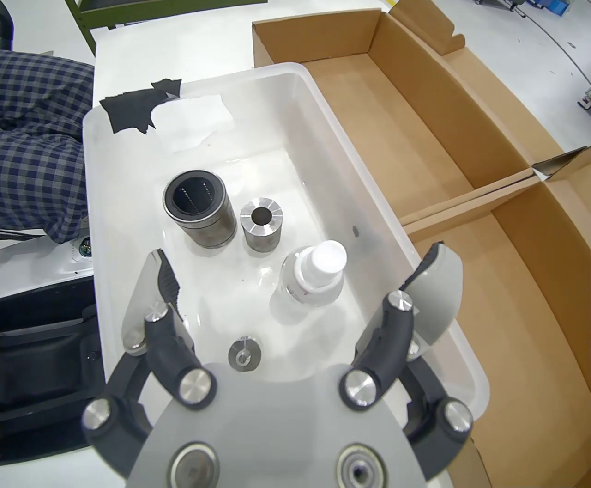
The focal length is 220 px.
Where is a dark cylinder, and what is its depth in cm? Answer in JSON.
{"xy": [195, 198], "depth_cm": 20.6}
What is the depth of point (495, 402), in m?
0.189
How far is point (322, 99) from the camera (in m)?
0.188
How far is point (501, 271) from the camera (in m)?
0.237
